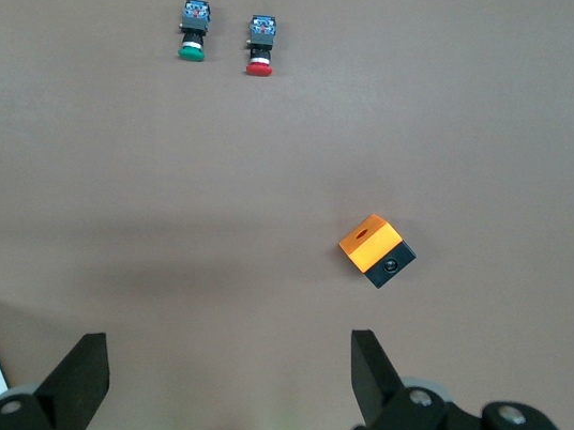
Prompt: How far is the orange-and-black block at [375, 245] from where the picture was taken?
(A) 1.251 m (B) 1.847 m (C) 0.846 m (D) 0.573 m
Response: D

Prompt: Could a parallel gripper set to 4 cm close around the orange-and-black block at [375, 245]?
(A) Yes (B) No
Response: B

